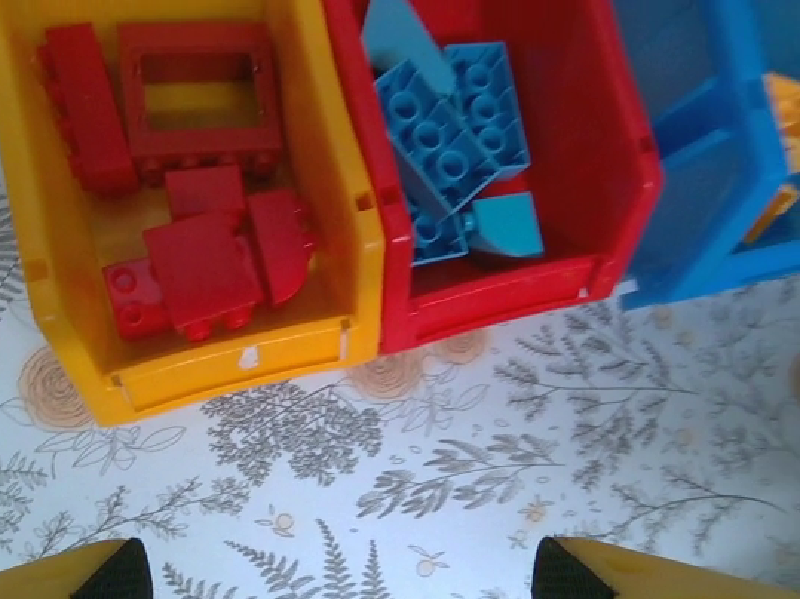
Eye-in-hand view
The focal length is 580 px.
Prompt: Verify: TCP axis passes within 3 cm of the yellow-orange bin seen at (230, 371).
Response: no

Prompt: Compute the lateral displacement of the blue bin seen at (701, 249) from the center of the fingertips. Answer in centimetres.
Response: right by 14.8 cm

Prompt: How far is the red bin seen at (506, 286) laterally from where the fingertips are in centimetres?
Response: right by 7.4 cm

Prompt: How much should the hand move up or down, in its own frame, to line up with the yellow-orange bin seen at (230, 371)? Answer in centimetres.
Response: down by 3.7 cm

